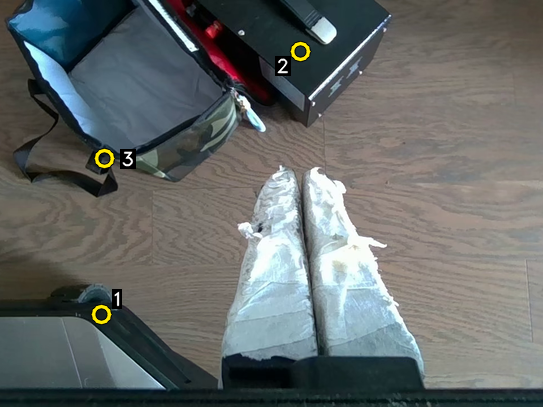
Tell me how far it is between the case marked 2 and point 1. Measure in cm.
40
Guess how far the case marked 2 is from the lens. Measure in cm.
49
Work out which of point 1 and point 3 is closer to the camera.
point 1
